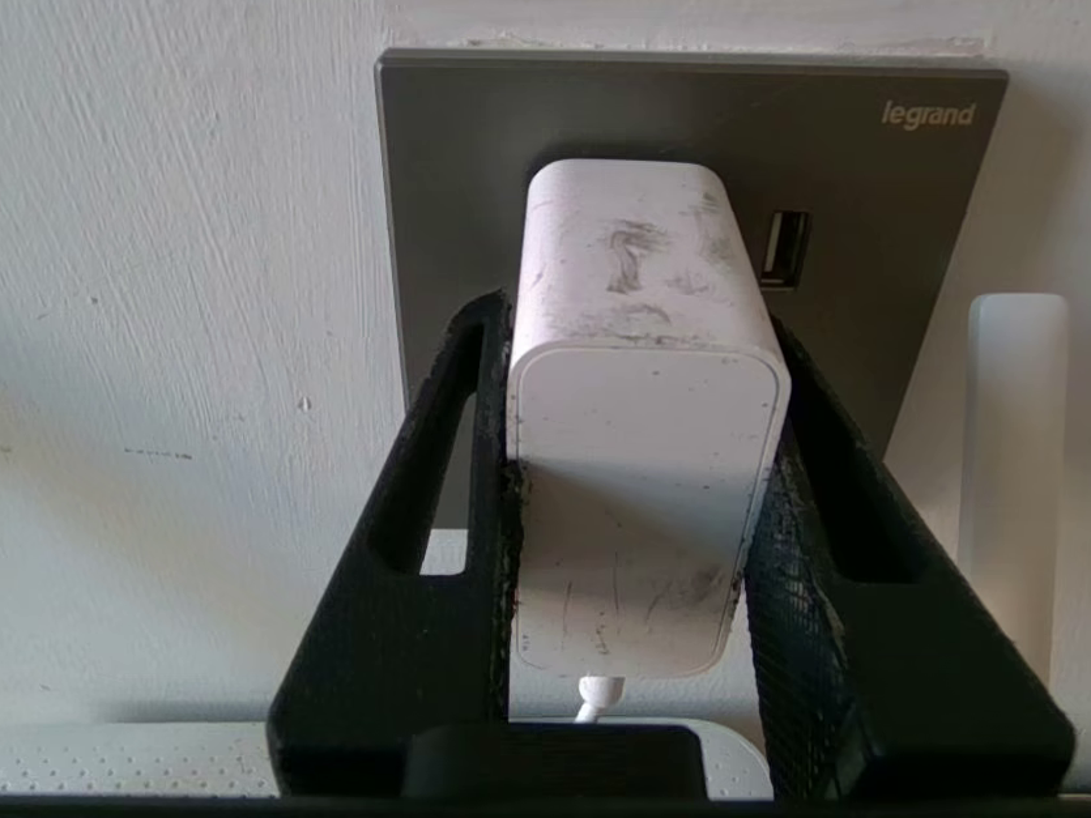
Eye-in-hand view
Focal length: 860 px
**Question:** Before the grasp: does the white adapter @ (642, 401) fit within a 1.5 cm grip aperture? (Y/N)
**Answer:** N

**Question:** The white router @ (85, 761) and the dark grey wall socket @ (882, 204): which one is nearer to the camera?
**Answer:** Between the white router @ (85, 761) and the dark grey wall socket @ (882, 204), the one that comes first in depth is the dark grey wall socket.

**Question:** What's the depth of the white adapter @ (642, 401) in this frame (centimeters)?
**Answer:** Relative to the camera, the white adapter @ (642, 401) sits at a depth of 9.4 cm.

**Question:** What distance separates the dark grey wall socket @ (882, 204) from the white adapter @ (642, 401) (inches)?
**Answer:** Taking depth into account, the dark grey wall socket @ (882, 204) and the white adapter @ (642, 401) are 2.4 in apart.

